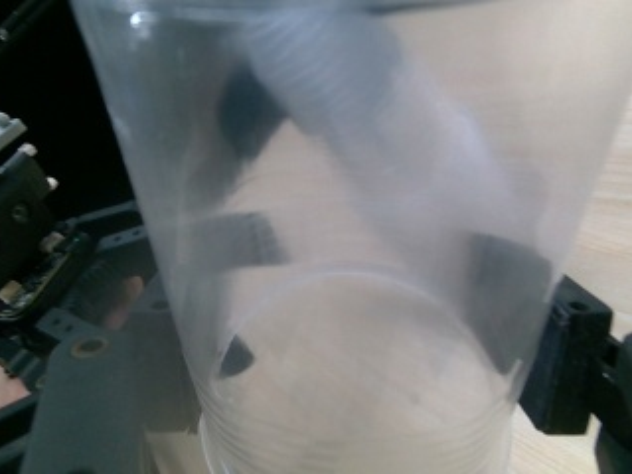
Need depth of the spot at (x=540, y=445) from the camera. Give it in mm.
179 mm.
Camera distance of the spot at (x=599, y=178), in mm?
236 mm.
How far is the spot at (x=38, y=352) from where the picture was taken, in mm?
171 mm.
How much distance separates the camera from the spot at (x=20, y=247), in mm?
185 mm.
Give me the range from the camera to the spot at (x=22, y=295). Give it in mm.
178 mm.
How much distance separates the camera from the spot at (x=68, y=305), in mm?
182 mm.
